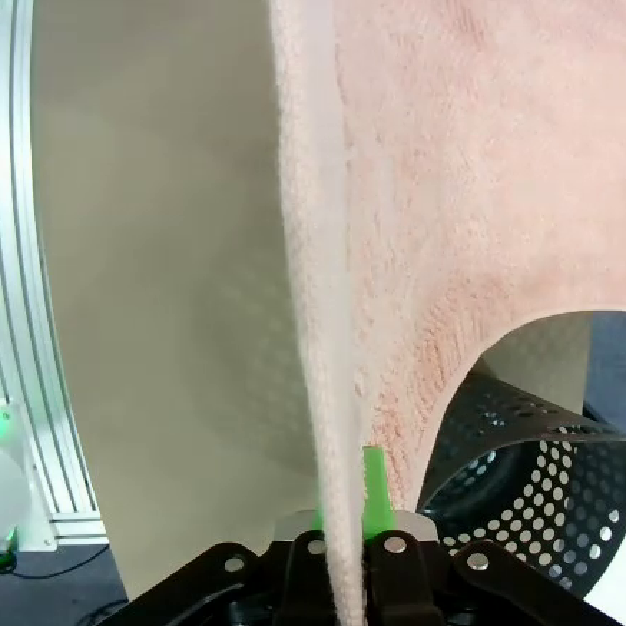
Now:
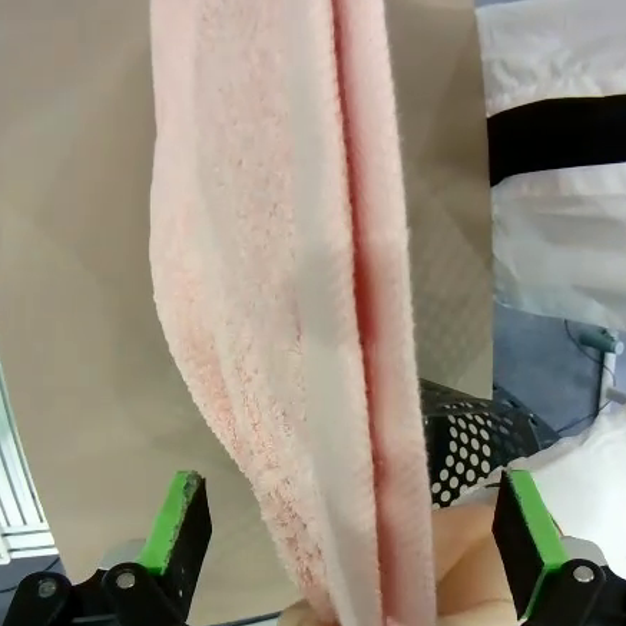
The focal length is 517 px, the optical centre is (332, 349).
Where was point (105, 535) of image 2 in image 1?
[163, 532]
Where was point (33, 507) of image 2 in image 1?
[85, 494]
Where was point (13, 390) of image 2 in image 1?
[72, 375]
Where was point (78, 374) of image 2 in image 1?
[144, 362]
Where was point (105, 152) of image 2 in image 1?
[184, 120]
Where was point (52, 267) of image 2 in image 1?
[121, 244]
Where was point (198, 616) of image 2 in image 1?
hidden
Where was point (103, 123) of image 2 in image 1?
[183, 89]
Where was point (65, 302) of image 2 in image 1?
[134, 284]
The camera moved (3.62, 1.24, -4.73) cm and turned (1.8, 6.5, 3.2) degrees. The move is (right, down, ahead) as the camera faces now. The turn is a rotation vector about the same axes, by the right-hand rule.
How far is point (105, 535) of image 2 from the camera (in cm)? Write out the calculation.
In image 1: (163, 532)
Lens distortion: too large to triangulate
Depth: about 56.5 cm
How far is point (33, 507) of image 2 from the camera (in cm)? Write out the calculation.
In image 1: (85, 494)
Lens distortion: too large to triangulate
Depth: about 66.5 cm
